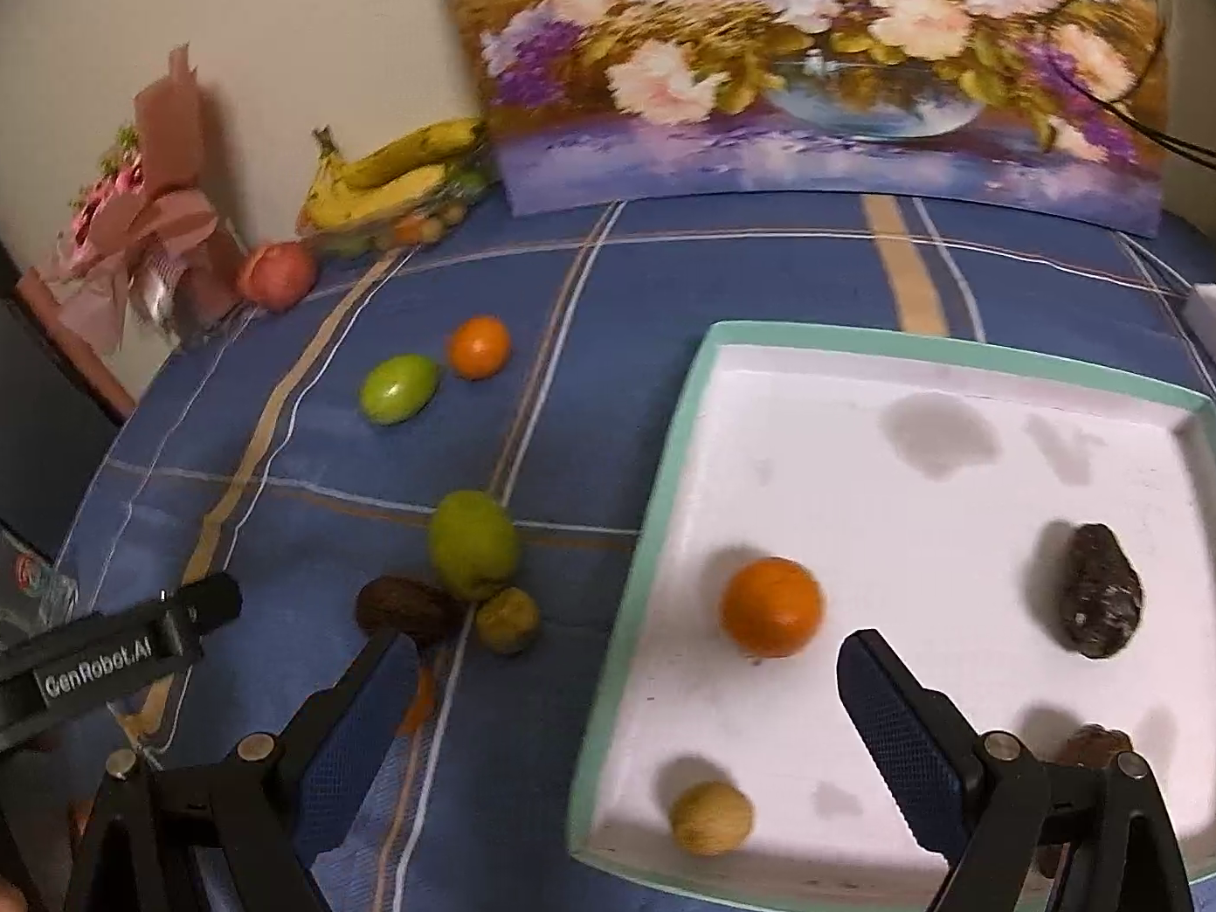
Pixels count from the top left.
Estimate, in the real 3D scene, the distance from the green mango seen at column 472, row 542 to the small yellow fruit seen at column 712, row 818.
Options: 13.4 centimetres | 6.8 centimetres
13.4 centimetres
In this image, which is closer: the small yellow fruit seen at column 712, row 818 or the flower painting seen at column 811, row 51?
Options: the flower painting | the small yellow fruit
the small yellow fruit
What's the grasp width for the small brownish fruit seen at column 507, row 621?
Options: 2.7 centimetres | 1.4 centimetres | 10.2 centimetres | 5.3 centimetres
2.7 centimetres
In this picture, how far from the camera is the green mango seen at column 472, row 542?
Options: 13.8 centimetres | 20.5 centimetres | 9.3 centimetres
20.5 centimetres
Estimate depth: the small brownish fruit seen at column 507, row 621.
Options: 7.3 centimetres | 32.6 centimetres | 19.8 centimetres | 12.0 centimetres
19.8 centimetres
